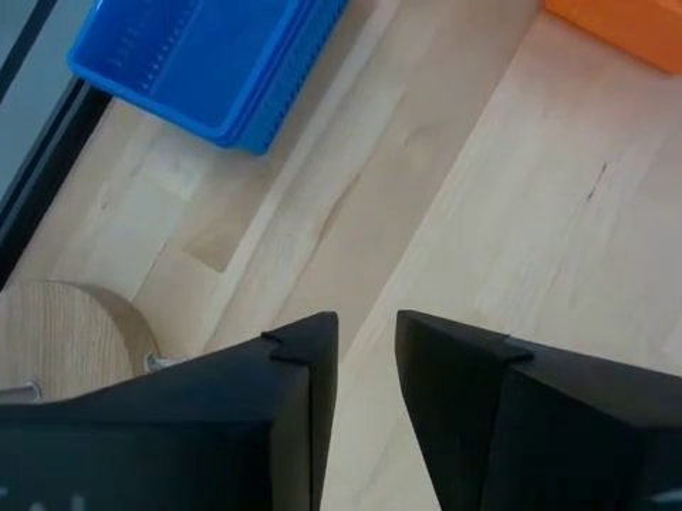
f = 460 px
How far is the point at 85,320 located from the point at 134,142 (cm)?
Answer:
About 13.3 cm
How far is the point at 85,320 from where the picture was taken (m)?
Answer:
About 0.278 m
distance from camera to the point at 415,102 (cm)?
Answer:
About 29.3 cm
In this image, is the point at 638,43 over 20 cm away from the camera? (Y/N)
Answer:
Y
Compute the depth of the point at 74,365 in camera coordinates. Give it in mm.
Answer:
About 270 mm
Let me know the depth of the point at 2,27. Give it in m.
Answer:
About 1.289 m
